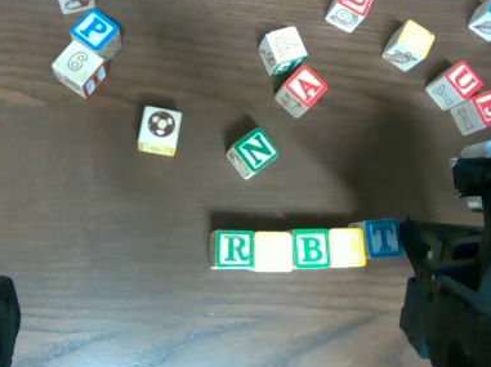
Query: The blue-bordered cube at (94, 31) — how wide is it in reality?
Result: about 3.7 cm
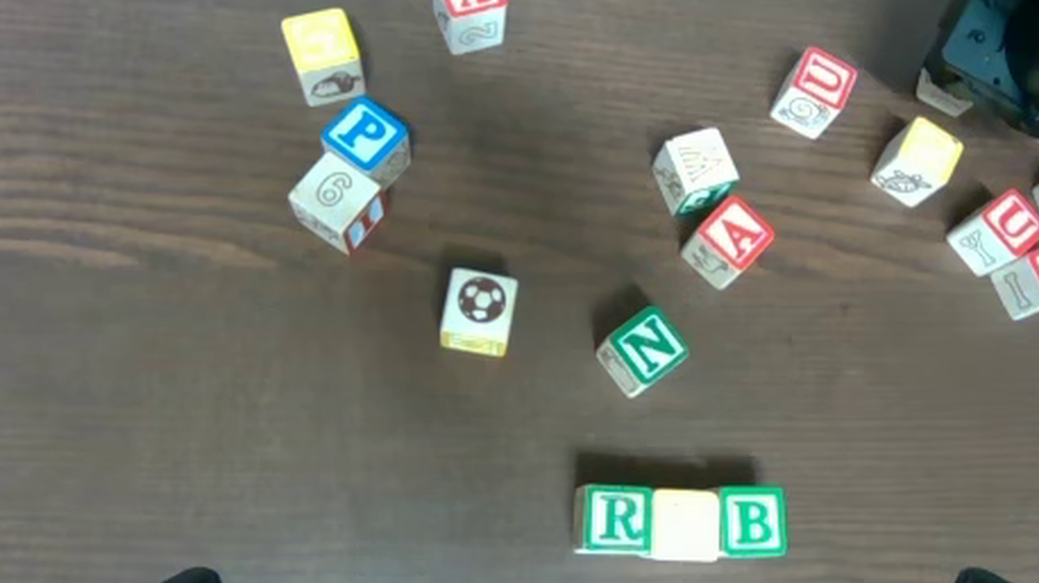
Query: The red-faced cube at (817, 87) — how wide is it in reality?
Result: about 3.1 cm
